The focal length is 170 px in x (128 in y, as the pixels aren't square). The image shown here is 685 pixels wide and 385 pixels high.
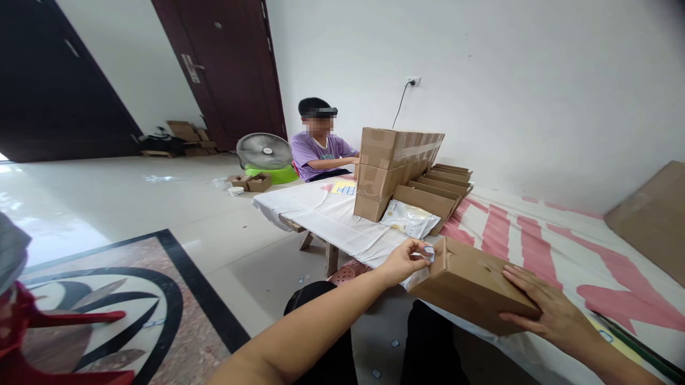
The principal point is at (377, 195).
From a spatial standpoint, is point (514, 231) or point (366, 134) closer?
point (366, 134)

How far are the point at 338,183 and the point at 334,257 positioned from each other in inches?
20.69

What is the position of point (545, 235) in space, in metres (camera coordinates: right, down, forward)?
(0.722, 0.227, 0.720)

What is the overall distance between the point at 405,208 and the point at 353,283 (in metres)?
0.370

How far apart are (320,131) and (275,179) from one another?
122.6 cm

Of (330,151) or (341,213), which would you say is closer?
(341,213)

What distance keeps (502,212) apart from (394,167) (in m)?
0.752

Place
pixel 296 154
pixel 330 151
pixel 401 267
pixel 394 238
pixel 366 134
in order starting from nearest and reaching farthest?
pixel 401 267 < pixel 366 134 < pixel 394 238 < pixel 296 154 < pixel 330 151

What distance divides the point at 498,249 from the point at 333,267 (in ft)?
2.501

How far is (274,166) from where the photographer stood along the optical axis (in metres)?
1.964

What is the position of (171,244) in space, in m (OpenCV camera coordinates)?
(-1.305, 0.413, 1.051)

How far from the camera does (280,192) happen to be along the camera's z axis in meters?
0.817

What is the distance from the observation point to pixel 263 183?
167.8cm

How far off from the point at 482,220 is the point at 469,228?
0.419 feet

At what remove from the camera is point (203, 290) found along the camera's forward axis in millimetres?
795

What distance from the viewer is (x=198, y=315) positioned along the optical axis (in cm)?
69.5

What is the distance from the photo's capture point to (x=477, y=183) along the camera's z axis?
127.8cm

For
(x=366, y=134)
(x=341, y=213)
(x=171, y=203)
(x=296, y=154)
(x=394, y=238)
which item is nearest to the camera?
(x=366, y=134)

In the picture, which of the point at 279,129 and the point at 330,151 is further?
the point at 279,129

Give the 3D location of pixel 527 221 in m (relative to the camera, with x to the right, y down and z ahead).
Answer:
(0.738, 0.171, 0.824)

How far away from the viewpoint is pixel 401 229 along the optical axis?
0.603m

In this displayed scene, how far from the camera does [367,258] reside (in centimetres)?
48.1

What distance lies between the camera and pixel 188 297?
764mm
